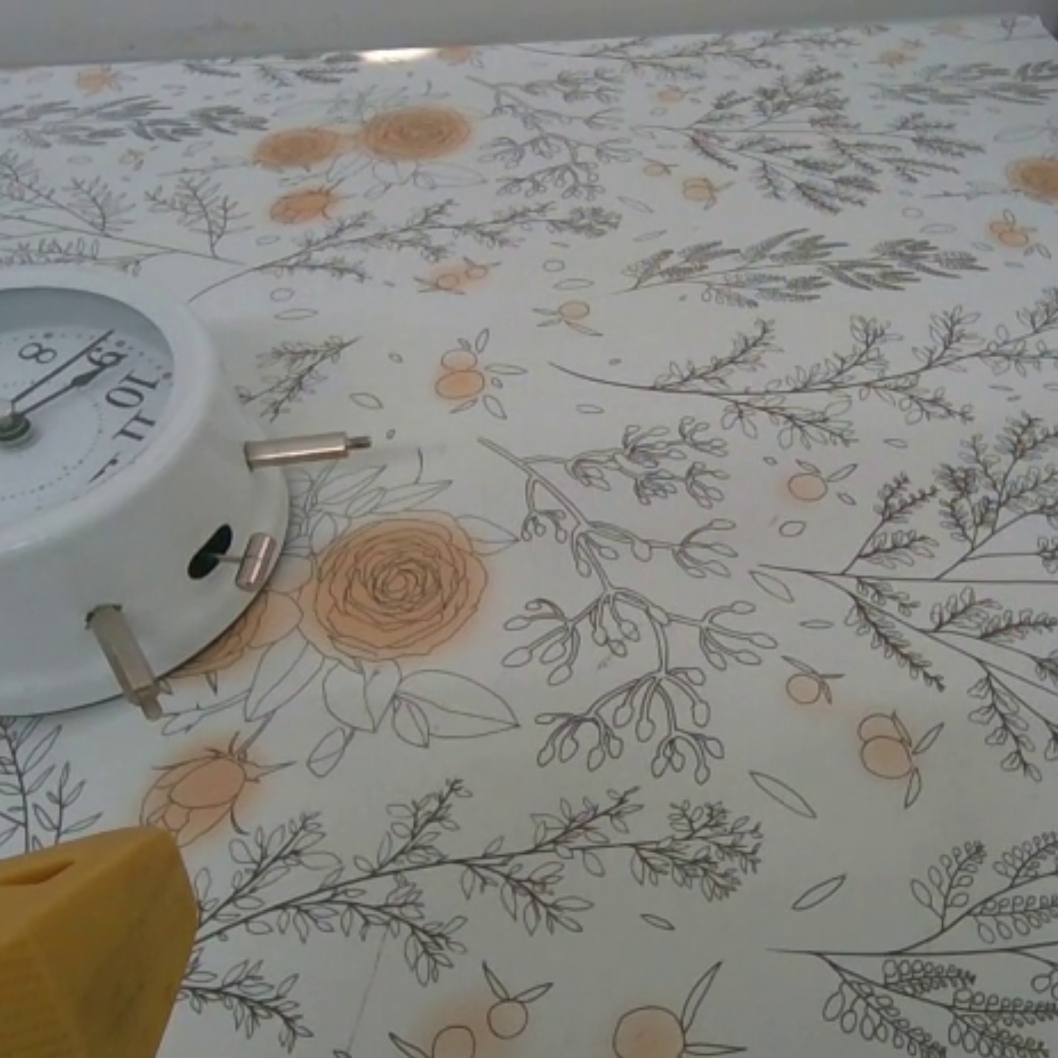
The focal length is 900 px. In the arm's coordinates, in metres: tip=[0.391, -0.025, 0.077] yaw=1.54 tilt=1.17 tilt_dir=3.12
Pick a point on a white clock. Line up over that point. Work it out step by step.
White clock: at (97, 492)
Going straight down, the gripper lands at: (649, 1023)
Gap right in the picture ≈ -0.093 m
Gap up in the picture ≈ 0.071 m
Picture right, in the arm's axes = (cos(yaw), sin(yaw)) = (cos(1.54), sin(1.54)) = (0.031, 1.000)
Picture up, in the arm's axes = (-sin(yaw), cos(yaw)) = (-1.000, 0.031)
Move = gap right · picture right + gap up · picture up = -0.093 · (0.031, 1.000) + 0.071 · (-1.000, 0.031) = (-0.074, -0.091) m
New position = tip + move = (0.391, -0.025) + (-0.074, -0.091) = (0.317, -0.116) m
Distance to move = √((-0.074)² + (-0.091)²) = 0.117 m
Already lined up (within 0.02 m)? 0.117 ≥ 0.02, so no
